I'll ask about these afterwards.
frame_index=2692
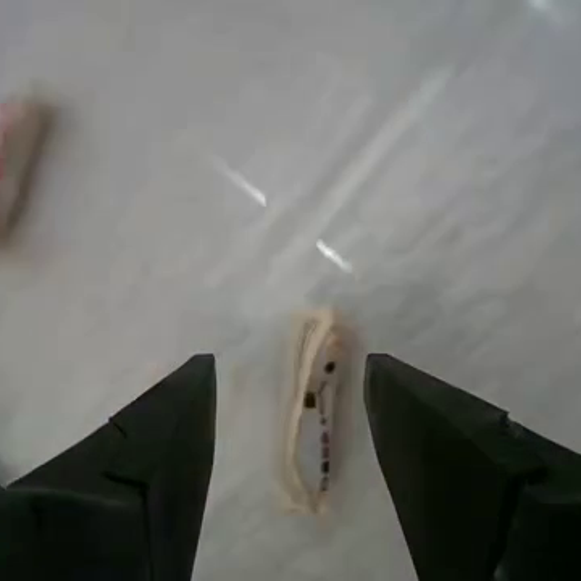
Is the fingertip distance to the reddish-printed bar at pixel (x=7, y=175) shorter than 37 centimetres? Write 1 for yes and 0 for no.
1
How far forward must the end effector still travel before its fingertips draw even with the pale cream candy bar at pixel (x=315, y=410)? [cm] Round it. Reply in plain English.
8 centimetres.
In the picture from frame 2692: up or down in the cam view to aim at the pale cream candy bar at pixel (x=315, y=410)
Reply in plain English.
Down, in the image.
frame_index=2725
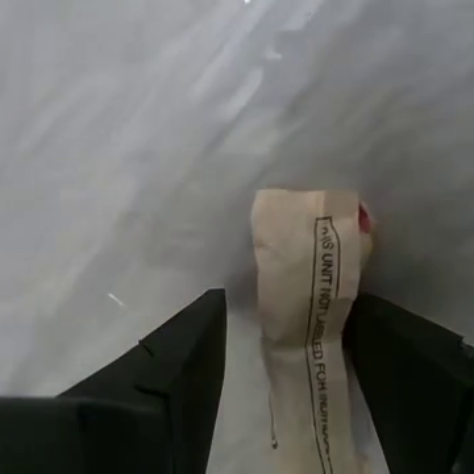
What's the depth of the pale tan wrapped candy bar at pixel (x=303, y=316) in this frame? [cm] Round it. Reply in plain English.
I'd say 10 centimetres.
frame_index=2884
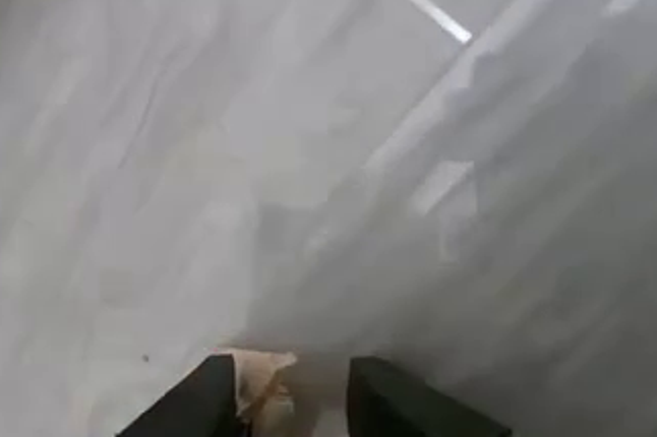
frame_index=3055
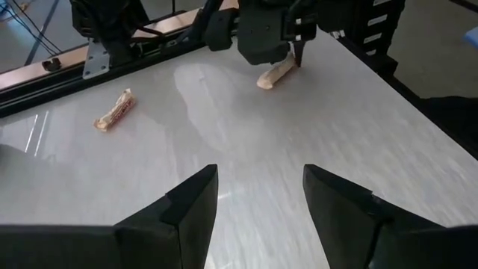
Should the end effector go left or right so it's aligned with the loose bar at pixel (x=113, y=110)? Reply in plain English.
Pretty sure it's left.
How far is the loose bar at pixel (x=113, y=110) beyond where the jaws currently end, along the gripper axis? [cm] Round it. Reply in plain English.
27 centimetres in the pointing direction.
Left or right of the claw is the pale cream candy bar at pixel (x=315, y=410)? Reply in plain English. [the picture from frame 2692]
Easy: right.
